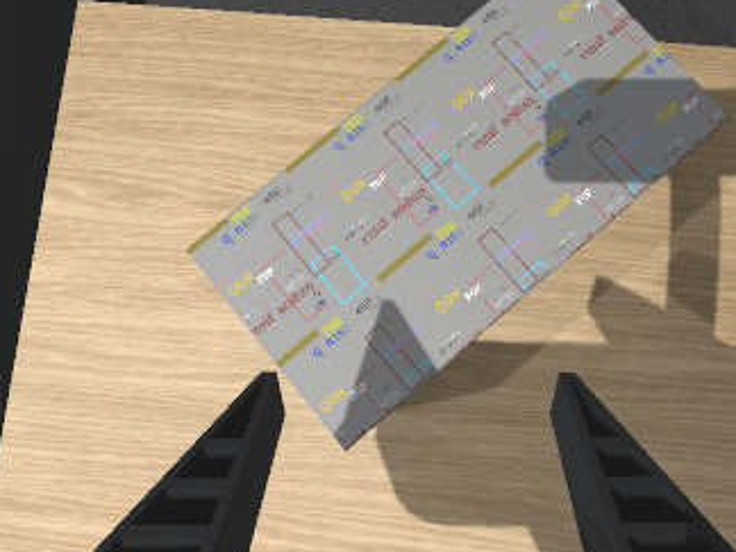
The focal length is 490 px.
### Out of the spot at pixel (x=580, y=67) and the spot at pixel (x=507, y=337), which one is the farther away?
the spot at pixel (x=507, y=337)

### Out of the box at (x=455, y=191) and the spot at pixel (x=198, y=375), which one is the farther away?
the spot at pixel (x=198, y=375)

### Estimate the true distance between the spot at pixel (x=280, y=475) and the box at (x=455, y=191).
159 millimeters

